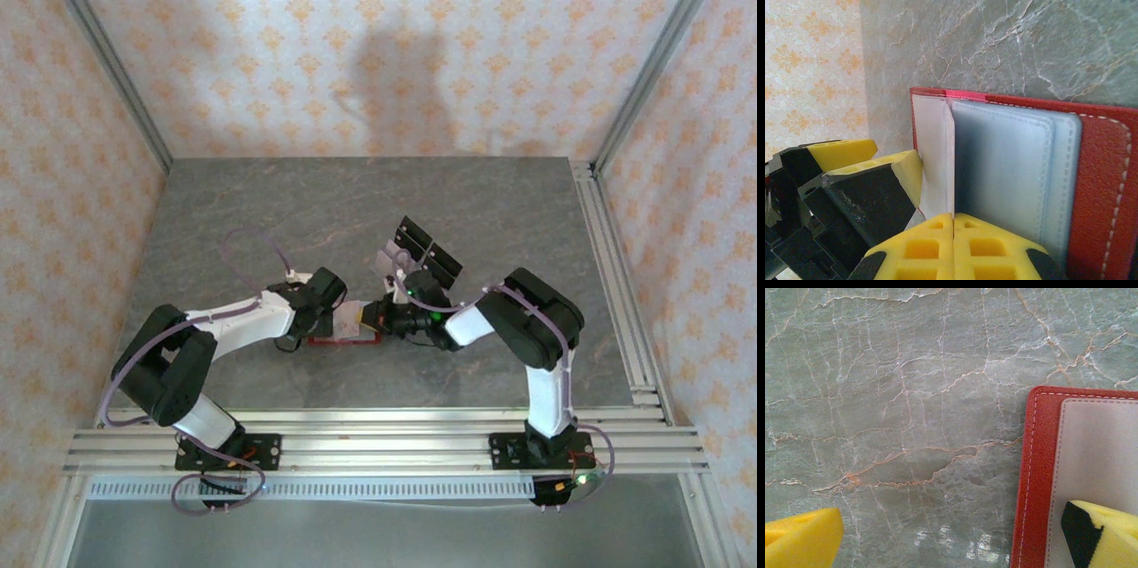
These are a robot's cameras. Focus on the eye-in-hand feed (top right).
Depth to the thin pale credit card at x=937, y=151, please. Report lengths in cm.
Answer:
15cm
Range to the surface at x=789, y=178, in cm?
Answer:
16cm
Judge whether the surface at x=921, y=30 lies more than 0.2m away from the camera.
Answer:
nope
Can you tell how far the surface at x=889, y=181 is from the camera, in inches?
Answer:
5in
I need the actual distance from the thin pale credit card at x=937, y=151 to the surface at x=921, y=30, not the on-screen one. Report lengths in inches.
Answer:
4in
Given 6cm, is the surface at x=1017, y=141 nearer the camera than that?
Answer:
nope
